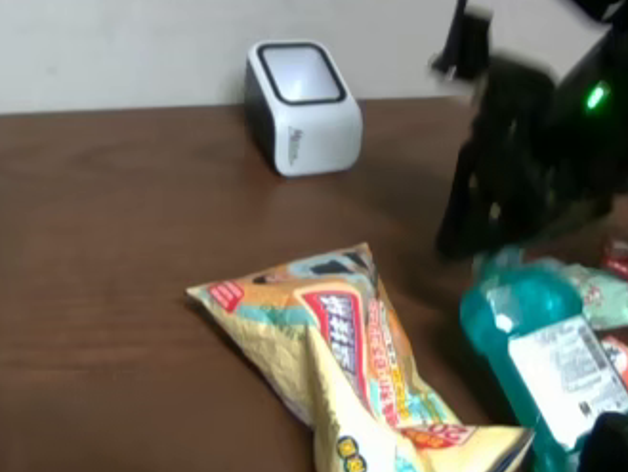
Q1. What's the additional depth of the point at (x=92, y=6) compared with the point at (x=283, y=404)? I need it in cm. Round it.
A1. 20

Q2. What's the straight distance from the point at (x=283, y=404) over to the point at (x=92, y=6)? I need it in cm. Round it.
A2. 41

Q3. The point at (x=146, y=188) or the point at (x=541, y=270), which one's closer?
A3. point at (x=541, y=270)

Q4. I'd like the distance from the camera to the point at (x=119, y=274). I need it in cm. Round it.
A4. 43

Q5. Estimate how far from the lens the point at (x=79, y=362) is. I need it in cm. Round it.
A5. 37

Q6. Tell me if the point at (x=159, y=207) is beyond 120cm from the camera. Return a boolean.
A6. false

